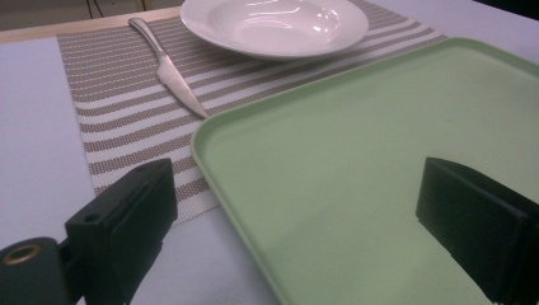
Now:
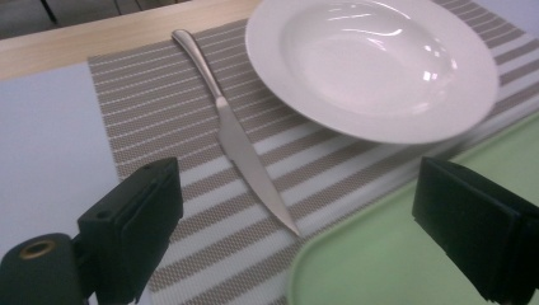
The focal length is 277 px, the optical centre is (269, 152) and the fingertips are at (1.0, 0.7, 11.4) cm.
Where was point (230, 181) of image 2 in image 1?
[163, 97]
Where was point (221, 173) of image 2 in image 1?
[156, 93]
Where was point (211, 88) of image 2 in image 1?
[155, 48]
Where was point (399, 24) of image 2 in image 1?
[297, 5]
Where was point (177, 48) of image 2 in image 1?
[132, 30]
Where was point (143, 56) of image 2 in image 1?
[103, 34]
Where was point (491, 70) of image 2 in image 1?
[362, 17]
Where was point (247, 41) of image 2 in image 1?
[181, 12]
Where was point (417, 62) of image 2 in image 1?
[313, 25]
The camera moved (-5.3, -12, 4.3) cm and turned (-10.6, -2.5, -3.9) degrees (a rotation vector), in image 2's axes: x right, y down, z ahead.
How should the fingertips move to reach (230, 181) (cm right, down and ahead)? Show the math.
In image 1: (163, 97)
Lens distortion: small
With the camera's turn undone = (163, 97) rotated by (10.6, 2.5, 3.9) degrees = (177, 35)
Parallax in y = 35 - 181 = -146 px
Pixels from centre = 35 - 152 = -117 px
Depth = (focal length × move down - pixels from centre × move ahead) / parallax = (277 × (-12) - (-117) × 4.3) / (-146) = (-3324 - (-503.1)) / (-146) = -2820.9 / (-146) = 19.3 cm
Right of the camera = (x - centre x) × depth / focal length = (230 - 269) × 19.3 / 277 = -2.7 cm
Down from the camera = (y - centre y) × depth / focal length = (181 - 152) × 19.3 / 277 = 2.0 cm
From the fingertips = (right, down, depth) - fingertips = (-2.7, 2.0, 19.3) - (1.0, 0.7, 11.4) = (-3.7, 1.3, 7.9) cm
Between the fingers? no
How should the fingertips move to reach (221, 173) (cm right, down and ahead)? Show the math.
In image 1: (156, 93)
Lens distortion: small
With the camera's turn undone = (156, 93) rotated by (10.6, 2.5, 3.9) degrees = (170, 30)
Parallax in y = 30 - 173 = -143 px
Pixels from centre = 30 - 152 = -122 px
Depth = (focal length × move down - pixels from centre × move ahead) / parallax = (277 × (-12) - (-122) × 4.3) / (-143) = (-3324 - (-524.6)) / (-143) = -2799.4 / (-143) = 19.6 cm
Right of the camera = (x - centre x) × depth / focal length = (221 - 269) × 19.6 / 277 = -3.4 cm
Down from the camera = (y - centre y) × depth / focal length = (173 - 152) × 19.6 / 277 = 1.5 cm
From the fingertips = (right, down, depth) - fingertips = (-3.4, 1.5, 19.6) - (1.0, 0.7, 11.4) = (-4.4, 0.8, 8.2) cm
Between the fingers? no
